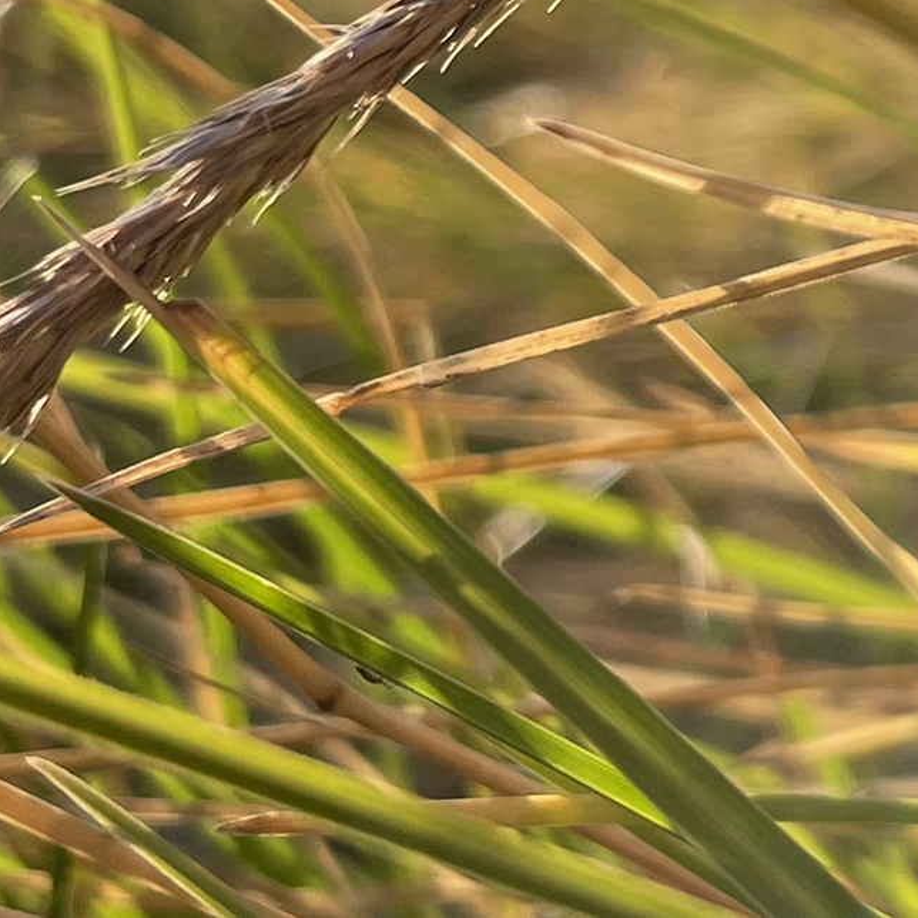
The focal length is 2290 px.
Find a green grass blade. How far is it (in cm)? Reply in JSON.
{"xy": [372, 656], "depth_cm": 16.1}
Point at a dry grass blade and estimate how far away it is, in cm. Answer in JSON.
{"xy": [777, 287], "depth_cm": 16.6}
